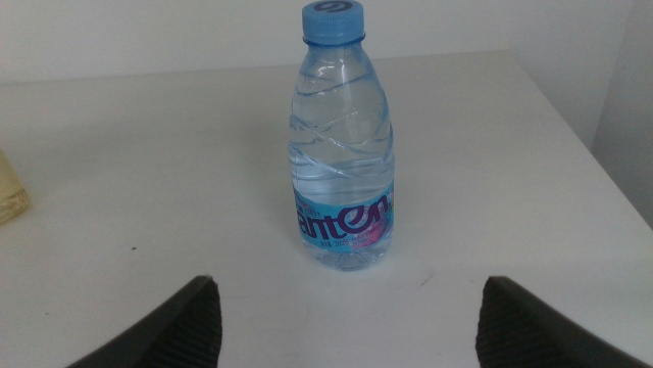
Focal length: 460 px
Compute the lateral displacement of the yellow-liquid bottle from the center of the fingertips. In mm, please.
Answer: Left by 270 millimetres
Report the distance the yellow-liquid bottle lies ahead of the fingertips along the gripper's heading. In mm, please.
Answer: About 260 millimetres
